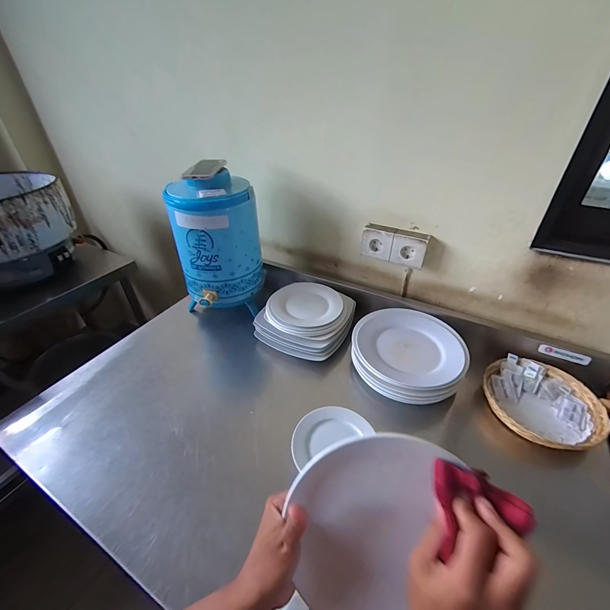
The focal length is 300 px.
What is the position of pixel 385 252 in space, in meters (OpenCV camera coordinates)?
(0.221, -0.145, 0.826)

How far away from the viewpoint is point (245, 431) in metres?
0.673

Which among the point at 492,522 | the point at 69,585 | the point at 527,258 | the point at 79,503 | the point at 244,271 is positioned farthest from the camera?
the point at 69,585

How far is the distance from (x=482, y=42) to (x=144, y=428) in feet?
3.526

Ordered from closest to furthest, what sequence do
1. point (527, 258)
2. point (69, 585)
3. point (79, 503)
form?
1. point (79, 503)
2. point (527, 258)
3. point (69, 585)

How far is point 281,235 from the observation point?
104.5cm

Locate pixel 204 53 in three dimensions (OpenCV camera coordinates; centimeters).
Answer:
(-39.9, -100.0, 120.4)

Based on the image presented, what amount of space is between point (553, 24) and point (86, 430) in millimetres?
1210

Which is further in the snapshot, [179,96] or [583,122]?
[179,96]

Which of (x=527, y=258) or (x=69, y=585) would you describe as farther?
(x=69, y=585)

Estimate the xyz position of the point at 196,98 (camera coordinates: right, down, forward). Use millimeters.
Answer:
(-458, -871, 1276)

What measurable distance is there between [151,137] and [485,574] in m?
1.518

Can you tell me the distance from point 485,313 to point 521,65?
1.793ft

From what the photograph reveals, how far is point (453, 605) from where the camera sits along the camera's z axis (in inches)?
8.85

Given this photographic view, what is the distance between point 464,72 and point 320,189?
43.0 cm

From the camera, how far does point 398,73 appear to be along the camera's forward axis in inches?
27.07

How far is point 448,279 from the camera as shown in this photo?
825mm

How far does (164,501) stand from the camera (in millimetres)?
551

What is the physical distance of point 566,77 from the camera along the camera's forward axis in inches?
22.26

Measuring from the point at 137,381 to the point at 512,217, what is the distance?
3.189ft

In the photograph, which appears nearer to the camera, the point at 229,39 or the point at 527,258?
the point at 527,258

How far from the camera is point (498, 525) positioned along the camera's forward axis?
237mm

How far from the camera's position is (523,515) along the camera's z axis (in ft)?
0.796
